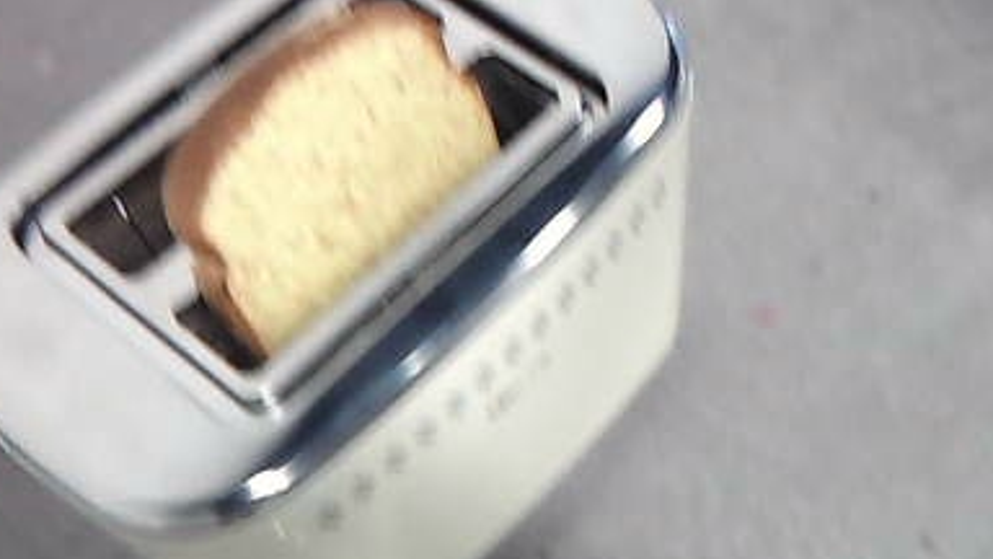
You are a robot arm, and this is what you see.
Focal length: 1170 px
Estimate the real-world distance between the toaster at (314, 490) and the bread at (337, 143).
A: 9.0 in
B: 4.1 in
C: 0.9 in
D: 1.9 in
B
